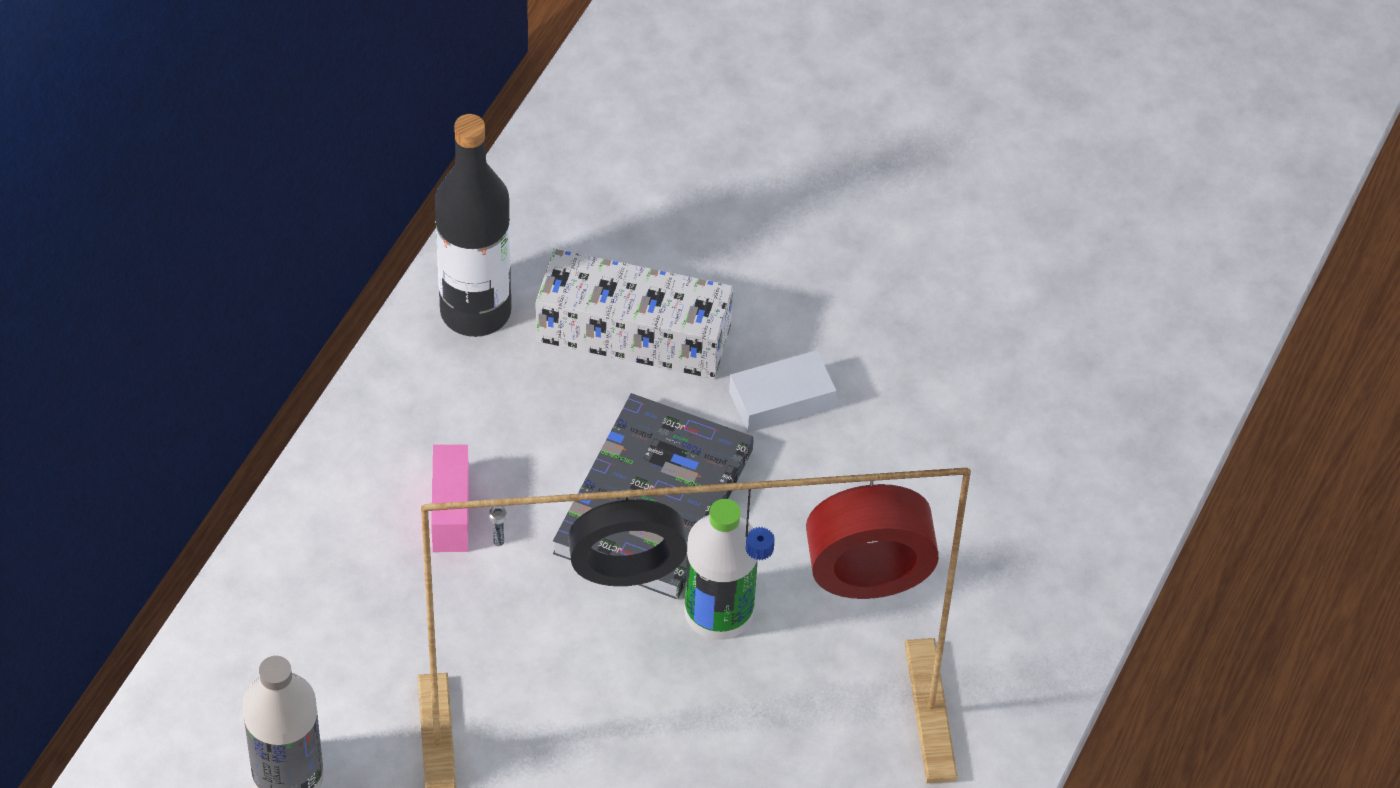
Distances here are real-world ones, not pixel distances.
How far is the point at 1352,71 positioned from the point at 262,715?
4.909 ft

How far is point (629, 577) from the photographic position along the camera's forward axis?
11.063 feet

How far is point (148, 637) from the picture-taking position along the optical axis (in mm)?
4612

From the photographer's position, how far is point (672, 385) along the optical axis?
12.780ft

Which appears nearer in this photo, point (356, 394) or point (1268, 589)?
point (356, 394)

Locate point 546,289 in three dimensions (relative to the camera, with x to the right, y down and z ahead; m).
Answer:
(-0.160, -0.109, 3.876)

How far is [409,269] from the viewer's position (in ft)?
13.041

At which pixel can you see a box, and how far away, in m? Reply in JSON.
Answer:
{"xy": [634, 313], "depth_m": 3.861}

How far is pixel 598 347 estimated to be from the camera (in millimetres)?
3905

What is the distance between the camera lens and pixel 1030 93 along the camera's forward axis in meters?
4.145

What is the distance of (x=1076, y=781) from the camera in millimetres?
4530

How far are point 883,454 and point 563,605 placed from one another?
0.379m

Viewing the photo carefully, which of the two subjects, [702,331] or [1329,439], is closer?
[702,331]

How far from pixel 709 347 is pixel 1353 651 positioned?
119.1cm

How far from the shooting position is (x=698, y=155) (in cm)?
407.9

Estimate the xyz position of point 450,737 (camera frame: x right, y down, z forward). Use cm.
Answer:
(-24.3, 33.5, 362.5)

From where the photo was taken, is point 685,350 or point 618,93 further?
point 618,93

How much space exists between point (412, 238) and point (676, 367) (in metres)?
1.164
